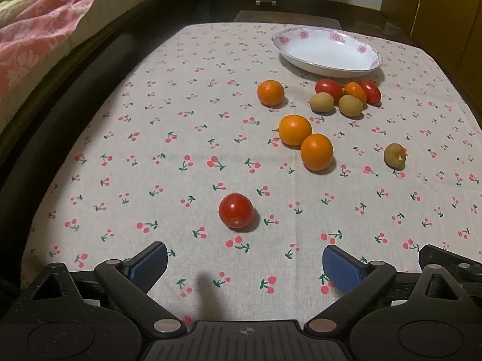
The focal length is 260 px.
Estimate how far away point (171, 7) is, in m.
0.624
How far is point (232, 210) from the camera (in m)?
0.209
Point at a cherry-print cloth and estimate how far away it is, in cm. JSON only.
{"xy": [185, 134], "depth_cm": 29.3}
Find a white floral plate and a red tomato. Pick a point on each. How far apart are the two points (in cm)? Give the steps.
White floral plate: pixel (324, 52), depth ~ 42.1 cm
Red tomato: pixel (236, 209), depth ~ 20.9 cm
Gap across the image ~ 30.4 cm
Depth gap = 42.1 - 20.9 = 21.2 cm
Total distance = sqrt(gap across the image**2 + depth gap**2) = sqrt(30.4**2 + 21.2**2) = 37.1 cm
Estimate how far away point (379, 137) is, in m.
0.294
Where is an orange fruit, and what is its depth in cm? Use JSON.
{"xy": [295, 128], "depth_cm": 26.4}
